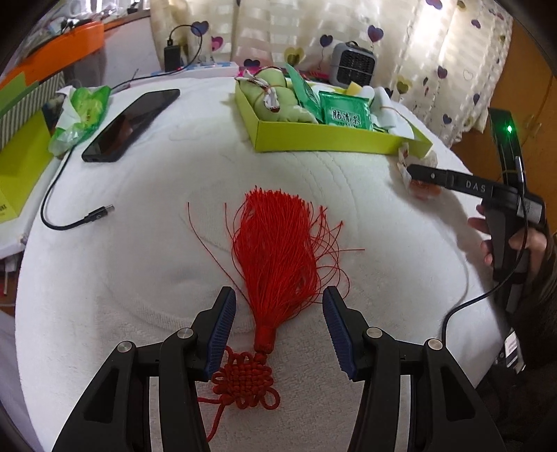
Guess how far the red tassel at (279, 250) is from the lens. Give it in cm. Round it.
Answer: 14 centimetres
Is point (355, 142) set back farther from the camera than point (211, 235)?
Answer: yep
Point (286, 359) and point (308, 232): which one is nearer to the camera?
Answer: point (286, 359)
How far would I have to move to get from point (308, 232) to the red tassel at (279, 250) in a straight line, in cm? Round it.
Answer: 3 centimetres
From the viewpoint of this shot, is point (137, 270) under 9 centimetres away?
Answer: nope
